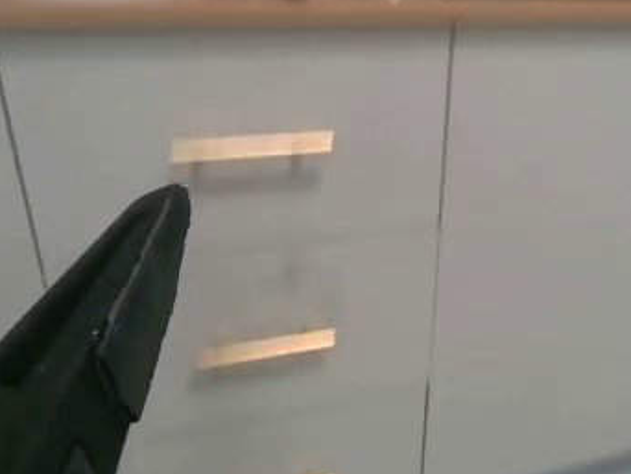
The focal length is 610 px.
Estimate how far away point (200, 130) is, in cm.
58.3
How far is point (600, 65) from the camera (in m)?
0.697
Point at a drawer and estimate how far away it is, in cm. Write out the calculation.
Pixel: (119, 94)
Edges: (19, 154), (442, 152)
Size in pixels = sqrt((442 - 19)^2 + (154 - 152)^2) = 423 px
Physical size ≈ 41.5 cm
Distance from the camera = focal length * physical size / size in pixels = 610 * 41.5 / 423 = 59.8 cm
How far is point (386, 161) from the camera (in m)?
0.660
